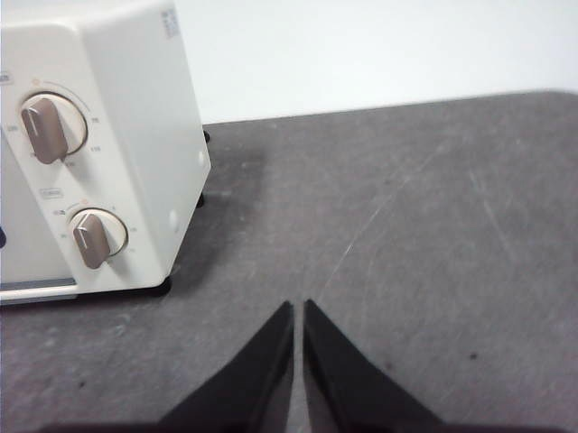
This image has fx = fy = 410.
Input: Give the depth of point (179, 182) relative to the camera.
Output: About 0.339 metres
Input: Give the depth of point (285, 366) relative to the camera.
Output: About 0.099 metres
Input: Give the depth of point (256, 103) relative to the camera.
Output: About 0.692 metres
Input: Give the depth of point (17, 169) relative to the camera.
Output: About 0.248 metres
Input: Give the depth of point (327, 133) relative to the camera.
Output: About 0.616 metres
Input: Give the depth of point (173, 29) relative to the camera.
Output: About 0.371 metres
